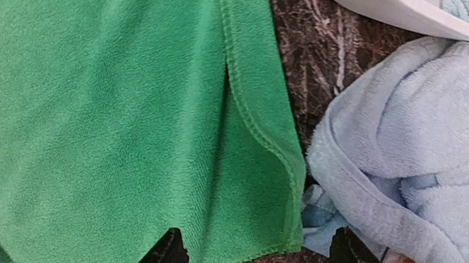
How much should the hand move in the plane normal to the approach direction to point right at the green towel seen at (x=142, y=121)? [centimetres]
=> 6.5 cm to the left, 0.7 cm up
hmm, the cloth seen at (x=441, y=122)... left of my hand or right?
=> Right
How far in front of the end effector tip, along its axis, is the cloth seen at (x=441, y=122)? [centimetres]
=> 9.0 cm
